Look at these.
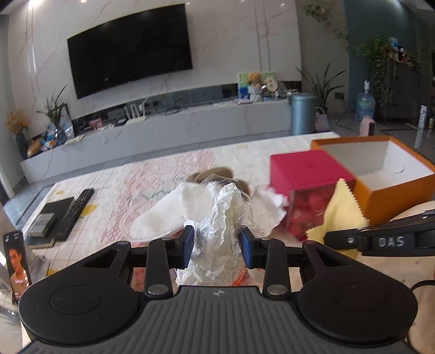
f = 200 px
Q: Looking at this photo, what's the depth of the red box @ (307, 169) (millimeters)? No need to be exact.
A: Roughly 314 mm
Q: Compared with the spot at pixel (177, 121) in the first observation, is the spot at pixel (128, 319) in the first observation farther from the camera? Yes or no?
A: No
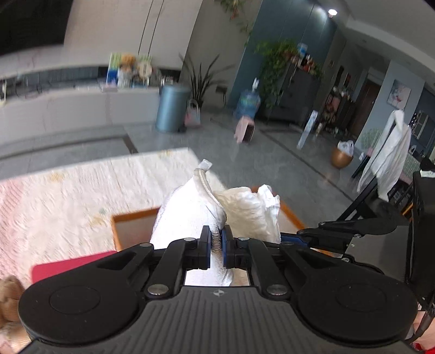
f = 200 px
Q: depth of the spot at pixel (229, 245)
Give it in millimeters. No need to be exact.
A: Roughly 105 mm
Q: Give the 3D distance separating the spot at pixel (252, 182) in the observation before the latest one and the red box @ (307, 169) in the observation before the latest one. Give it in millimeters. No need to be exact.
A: Roughly 203 mm
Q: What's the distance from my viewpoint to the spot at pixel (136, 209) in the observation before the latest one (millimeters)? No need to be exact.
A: Roughly 463 mm
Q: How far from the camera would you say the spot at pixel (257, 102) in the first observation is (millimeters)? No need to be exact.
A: Roughly 1801 mm
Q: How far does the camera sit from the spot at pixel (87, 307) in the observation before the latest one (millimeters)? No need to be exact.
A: Roughly 43 mm
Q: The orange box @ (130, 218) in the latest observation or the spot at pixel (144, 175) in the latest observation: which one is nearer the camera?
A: The orange box @ (130, 218) in the latest observation
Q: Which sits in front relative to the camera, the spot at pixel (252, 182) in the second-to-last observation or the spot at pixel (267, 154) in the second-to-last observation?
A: The spot at pixel (252, 182) in the second-to-last observation
